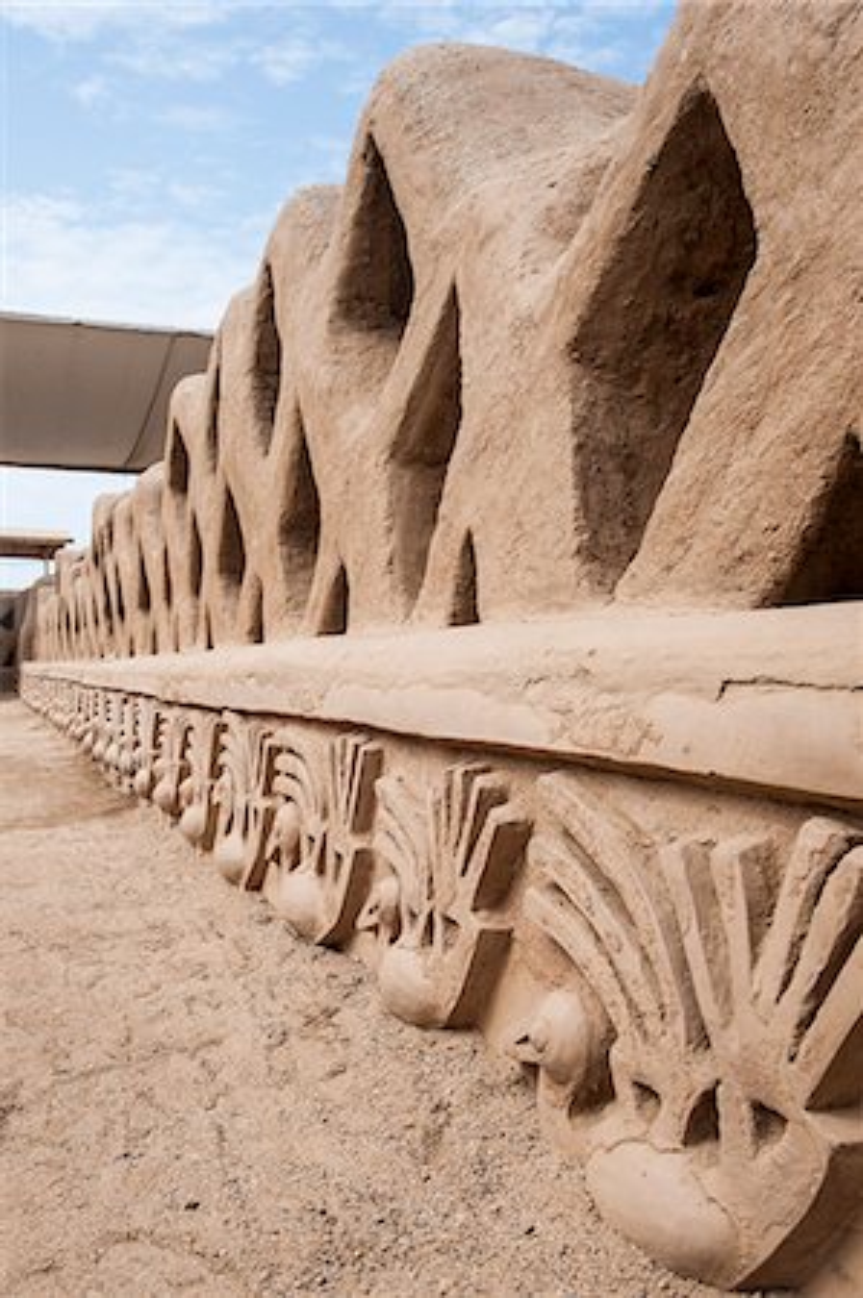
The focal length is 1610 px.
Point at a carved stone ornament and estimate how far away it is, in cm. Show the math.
Position in the image: (443, 892)
Edge pixels: (428, 1025), (460, 765)
Size in pixels = √((460 - 428)² + (1025 - 765)²) = 262 px
Actual size ≈ 36.0 cm
Distance = focal length × actual size / size in pixels = 1610 × 36.0 / 262 = 221.2 cm
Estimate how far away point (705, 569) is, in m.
1.929
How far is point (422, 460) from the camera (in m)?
2.807
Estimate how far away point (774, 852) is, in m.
1.700
